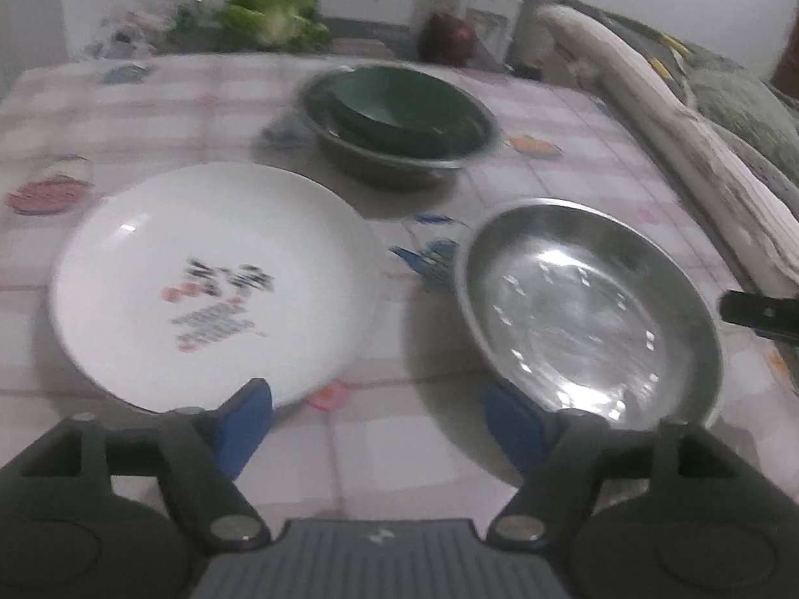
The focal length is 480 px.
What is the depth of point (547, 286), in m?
0.322
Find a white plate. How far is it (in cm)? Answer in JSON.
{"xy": [286, 264], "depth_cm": 29.6}
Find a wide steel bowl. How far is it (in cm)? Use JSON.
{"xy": [573, 304], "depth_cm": 31.5}
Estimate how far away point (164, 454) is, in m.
0.078
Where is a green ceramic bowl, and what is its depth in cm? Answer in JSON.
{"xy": [404, 113], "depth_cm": 40.9}
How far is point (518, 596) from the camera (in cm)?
4.6
